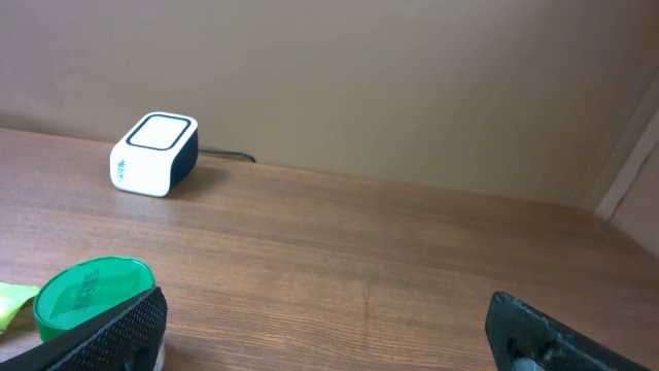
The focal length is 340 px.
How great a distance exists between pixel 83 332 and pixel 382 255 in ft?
1.26

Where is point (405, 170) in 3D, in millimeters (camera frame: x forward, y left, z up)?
(633, -149, 26)

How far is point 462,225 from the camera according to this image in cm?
52.5

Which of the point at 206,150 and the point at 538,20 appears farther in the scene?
the point at 206,150

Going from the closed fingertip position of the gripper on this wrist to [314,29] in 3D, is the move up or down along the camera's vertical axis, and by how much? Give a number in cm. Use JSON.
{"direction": "up", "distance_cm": 28.1}

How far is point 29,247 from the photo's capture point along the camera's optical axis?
351 mm

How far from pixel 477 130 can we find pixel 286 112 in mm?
340

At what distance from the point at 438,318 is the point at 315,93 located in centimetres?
39.8

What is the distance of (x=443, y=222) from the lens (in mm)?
526

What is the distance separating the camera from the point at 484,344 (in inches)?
12.58

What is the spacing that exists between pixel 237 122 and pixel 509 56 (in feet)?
1.55

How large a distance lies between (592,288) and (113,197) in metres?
0.65

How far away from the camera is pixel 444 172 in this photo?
63.2 centimetres

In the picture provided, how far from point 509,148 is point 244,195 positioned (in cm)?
47.6

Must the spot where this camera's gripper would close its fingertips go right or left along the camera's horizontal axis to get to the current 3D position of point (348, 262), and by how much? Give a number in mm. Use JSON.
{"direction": "right", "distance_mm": 27}

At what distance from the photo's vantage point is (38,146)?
0.56 metres

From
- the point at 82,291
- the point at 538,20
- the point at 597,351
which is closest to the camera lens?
the point at 597,351

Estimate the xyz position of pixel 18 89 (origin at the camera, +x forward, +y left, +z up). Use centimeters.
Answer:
(58.8, 54.8, 16.9)

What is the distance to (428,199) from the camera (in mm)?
591

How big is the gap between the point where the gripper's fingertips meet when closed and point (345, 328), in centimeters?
24.3

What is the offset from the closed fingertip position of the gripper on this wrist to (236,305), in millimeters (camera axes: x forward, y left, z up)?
(227, 87, -82)

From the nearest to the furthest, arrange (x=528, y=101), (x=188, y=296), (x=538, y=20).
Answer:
(x=188, y=296), (x=538, y=20), (x=528, y=101)

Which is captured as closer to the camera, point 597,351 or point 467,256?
point 597,351

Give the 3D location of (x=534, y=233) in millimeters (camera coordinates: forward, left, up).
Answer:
(535, -337, -79)

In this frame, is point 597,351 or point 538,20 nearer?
point 597,351

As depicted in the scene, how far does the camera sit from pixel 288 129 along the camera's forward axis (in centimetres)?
60.6

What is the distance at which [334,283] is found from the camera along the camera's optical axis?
36.7 centimetres
